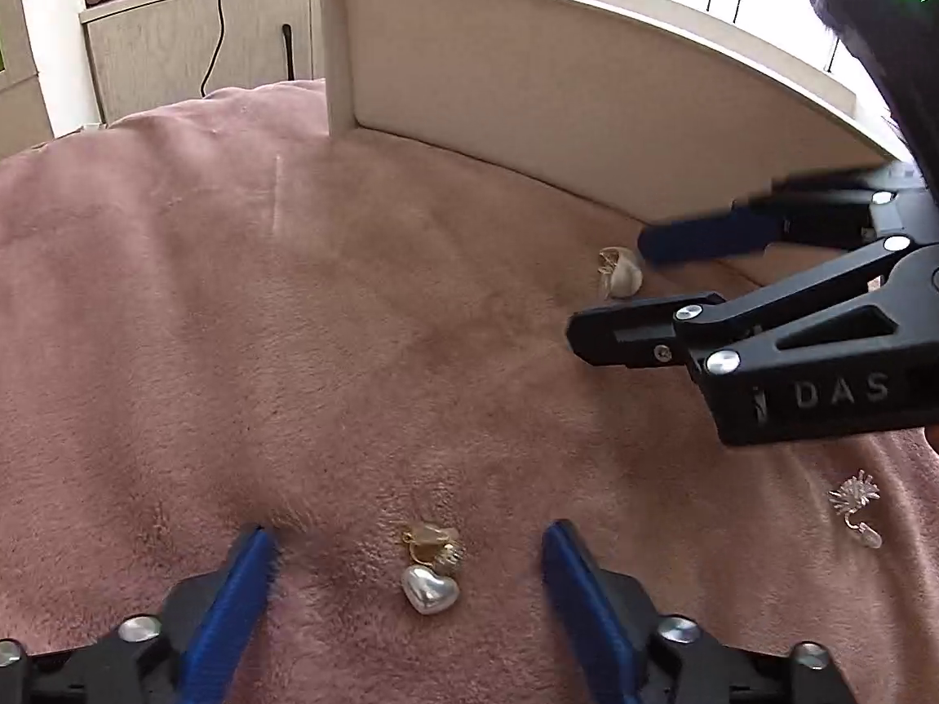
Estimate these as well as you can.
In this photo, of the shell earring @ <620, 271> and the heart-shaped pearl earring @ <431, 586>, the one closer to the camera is the heart-shaped pearl earring.
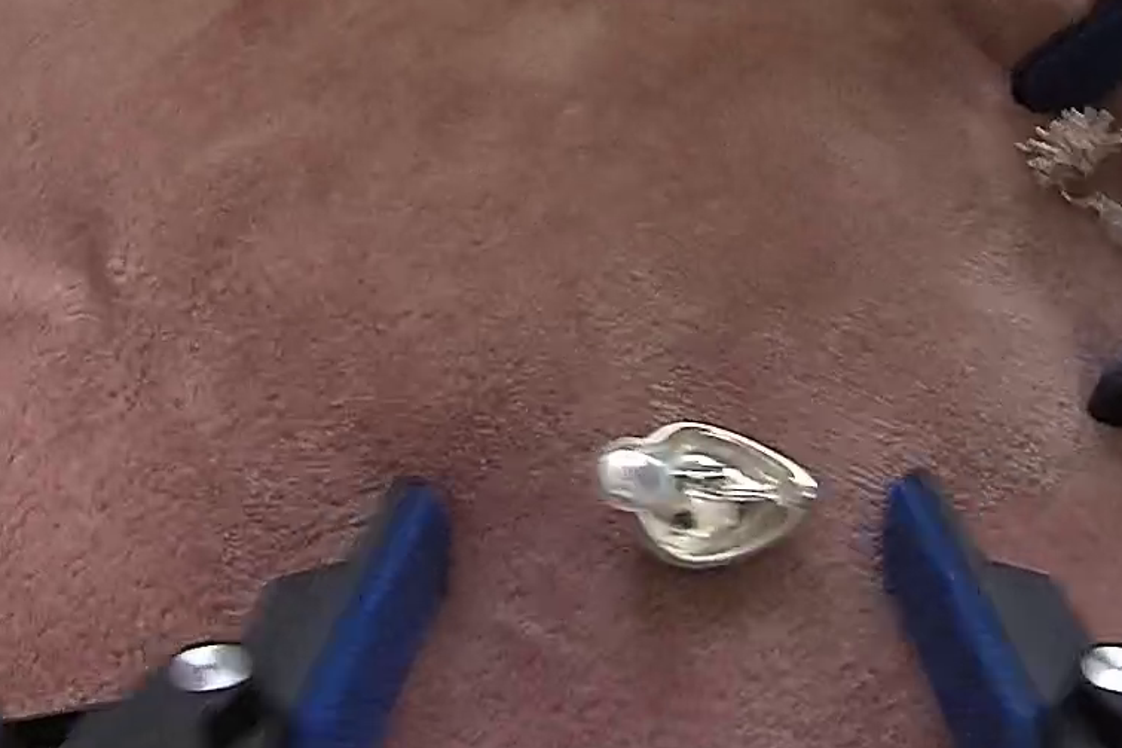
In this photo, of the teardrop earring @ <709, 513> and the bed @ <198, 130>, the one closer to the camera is the teardrop earring.
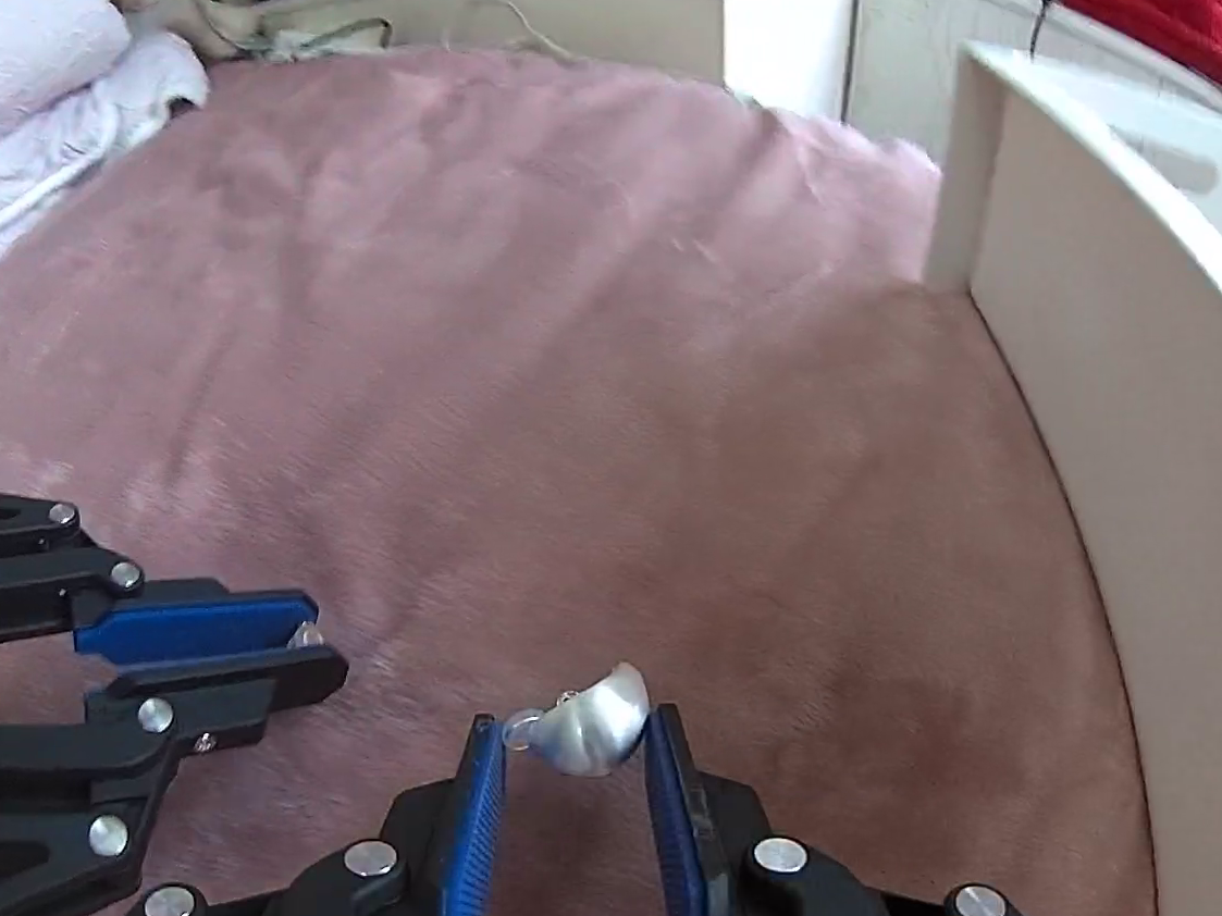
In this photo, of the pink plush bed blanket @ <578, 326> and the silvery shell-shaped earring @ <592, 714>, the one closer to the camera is the silvery shell-shaped earring.
